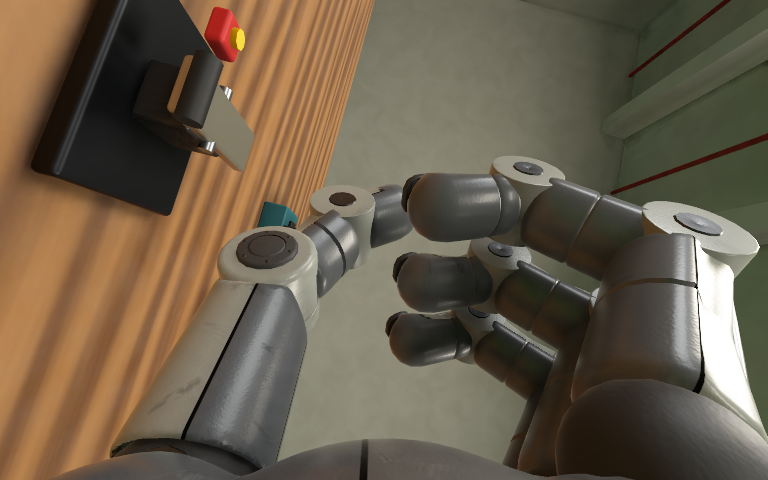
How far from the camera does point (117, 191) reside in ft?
0.714

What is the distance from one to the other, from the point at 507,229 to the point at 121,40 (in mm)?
232

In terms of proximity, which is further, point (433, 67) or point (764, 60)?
point (433, 67)

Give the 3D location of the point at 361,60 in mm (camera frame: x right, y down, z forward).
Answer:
(-356, -2837, 5467)

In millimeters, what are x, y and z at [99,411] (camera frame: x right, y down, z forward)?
(-227, 137, 276)

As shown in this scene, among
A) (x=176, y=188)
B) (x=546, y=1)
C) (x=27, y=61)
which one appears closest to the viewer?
(x=27, y=61)

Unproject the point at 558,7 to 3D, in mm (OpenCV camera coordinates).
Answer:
(2900, -3863, 5748)

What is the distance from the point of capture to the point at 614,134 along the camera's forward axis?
548.1 centimetres

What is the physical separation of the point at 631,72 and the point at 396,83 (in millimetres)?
3749

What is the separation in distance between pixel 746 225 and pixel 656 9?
14.200 feet

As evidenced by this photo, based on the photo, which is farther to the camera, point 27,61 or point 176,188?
point 176,188

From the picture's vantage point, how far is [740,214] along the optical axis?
309.5 cm

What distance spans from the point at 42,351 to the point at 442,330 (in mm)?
245

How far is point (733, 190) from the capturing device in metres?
3.619

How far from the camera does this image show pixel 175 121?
211 mm

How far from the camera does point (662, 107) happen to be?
15.203 feet

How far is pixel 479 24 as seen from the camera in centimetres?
568.5

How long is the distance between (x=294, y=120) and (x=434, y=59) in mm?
5726

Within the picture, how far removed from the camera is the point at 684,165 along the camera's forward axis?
160.70 inches

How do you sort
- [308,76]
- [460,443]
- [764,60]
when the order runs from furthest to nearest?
[460,443] > [764,60] > [308,76]

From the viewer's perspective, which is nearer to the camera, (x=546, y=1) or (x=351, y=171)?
(x=351, y=171)

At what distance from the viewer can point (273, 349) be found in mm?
80

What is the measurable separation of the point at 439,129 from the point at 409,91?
77.2cm
